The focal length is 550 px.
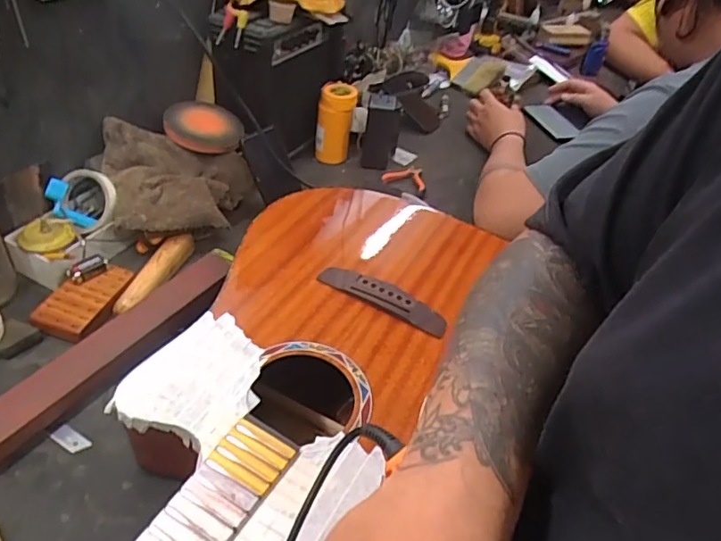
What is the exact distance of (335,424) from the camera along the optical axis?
0.587 metres

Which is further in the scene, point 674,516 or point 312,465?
point 312,465

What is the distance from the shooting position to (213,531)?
0.398 m

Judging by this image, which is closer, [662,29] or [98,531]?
[98,531]

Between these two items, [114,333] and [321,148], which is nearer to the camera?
[114,333]

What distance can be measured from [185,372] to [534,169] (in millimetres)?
615

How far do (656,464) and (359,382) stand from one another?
0.339 meters

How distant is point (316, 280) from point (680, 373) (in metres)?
0.447

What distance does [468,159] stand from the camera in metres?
1.114

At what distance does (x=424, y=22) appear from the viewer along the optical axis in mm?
1532

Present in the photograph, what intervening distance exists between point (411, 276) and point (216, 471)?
0.313 m

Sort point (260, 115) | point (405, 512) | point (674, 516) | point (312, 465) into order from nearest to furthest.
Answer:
point (674, 516) → point (405, 512) → point (312, 465) → point (260, 115)

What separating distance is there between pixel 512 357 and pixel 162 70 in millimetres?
779

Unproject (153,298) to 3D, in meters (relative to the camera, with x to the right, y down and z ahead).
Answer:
(-0.268, 0.036, 0.688)

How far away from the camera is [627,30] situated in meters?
1.490

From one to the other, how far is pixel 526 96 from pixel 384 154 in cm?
47.8

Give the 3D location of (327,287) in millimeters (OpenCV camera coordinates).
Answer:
(-38, 19, 609)

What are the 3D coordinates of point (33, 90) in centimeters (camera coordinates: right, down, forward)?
(-41.4, -22.8, 66.2)

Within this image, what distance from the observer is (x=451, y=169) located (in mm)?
1071

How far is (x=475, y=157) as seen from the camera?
44.63 inches

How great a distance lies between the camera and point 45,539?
0.480m

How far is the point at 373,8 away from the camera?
120.2cm

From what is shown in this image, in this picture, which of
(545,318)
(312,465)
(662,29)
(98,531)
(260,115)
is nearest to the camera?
(545,318)
